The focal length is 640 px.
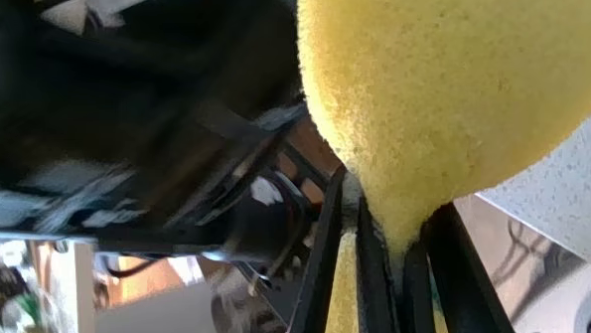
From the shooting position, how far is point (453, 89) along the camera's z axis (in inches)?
3.91

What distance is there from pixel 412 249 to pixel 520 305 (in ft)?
3.981

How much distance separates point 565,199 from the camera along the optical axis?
0.415 m

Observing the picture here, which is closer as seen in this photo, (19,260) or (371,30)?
(371,30)

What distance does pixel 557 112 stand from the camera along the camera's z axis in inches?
4.12

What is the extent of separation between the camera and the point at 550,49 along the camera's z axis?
10.1 centimetres

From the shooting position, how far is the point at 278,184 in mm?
654

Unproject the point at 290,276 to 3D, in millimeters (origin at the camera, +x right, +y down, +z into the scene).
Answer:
(-5, 112, 648)

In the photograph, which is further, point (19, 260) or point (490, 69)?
point (19, 260)

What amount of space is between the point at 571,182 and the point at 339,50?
35.4 centimetres

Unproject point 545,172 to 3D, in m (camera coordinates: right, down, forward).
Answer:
(0.167, 0.004, 0.422)

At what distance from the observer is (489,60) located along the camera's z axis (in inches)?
3.90

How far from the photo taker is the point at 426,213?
0.341ft

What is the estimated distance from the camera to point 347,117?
0.337 feet

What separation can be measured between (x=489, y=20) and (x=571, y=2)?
1.5 cm

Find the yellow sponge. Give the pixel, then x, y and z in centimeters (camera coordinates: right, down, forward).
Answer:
[449, 36], at (2.4, -2.0, 9.9)

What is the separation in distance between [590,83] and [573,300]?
1133mm

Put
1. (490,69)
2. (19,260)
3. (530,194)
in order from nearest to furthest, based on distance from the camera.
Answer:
(490,69) < (530,194) < (19,260)
